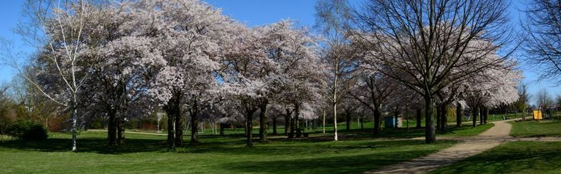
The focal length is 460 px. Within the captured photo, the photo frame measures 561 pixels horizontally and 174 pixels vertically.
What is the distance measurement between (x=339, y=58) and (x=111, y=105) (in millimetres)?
16301

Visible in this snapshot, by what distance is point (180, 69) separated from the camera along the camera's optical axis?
2683 centimetres

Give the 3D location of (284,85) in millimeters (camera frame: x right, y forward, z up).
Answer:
(297, 32255, 104)

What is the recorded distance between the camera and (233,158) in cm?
2223

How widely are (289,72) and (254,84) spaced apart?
547cm

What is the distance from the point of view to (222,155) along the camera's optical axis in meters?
24.3

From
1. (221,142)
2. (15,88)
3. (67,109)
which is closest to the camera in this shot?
(67,109)

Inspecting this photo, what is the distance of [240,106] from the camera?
37476mm

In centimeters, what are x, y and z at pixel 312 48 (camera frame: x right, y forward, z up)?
(244, 3526, 296)

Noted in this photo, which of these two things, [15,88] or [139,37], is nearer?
[139,37]

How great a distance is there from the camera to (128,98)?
28.8 metres

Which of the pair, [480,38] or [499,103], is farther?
[499,103]

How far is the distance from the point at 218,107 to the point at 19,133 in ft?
65.6

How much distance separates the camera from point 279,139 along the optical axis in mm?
40118

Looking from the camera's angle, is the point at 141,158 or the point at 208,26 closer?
the point at 141,158

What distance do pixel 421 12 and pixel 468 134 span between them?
12.2 m

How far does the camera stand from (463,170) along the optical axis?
1404 cm

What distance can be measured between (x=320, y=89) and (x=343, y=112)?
30694mm

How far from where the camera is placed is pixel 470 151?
771 inches

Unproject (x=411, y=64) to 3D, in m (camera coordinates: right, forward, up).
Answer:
(9.02, 32.21, 1.52)

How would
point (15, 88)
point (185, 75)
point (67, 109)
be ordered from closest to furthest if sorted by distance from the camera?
point (185, 75) → point (67, 109) → point (15, 88)

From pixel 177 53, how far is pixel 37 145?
50.4ft

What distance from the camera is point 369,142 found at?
2906 cm
